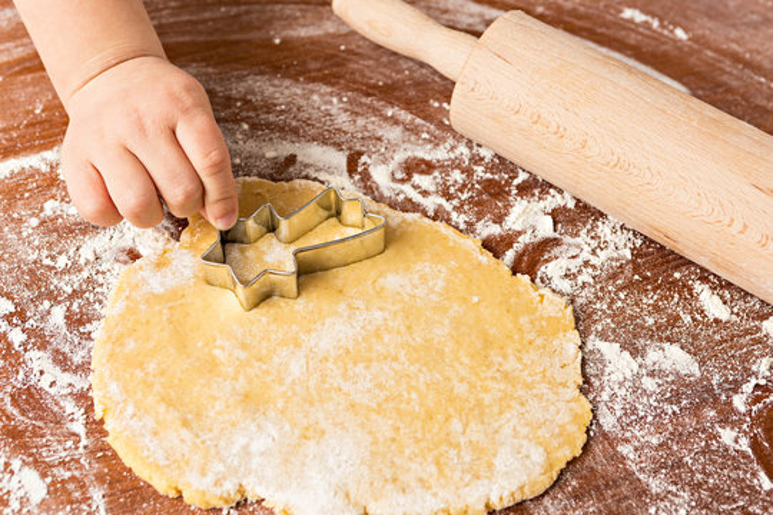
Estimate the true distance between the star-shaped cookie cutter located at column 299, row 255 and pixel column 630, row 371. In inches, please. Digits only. 5.0
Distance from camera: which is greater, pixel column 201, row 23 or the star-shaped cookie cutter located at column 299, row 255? pixel column 201, row 23
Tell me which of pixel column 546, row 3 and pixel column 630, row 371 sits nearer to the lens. pixel column 630, row 371
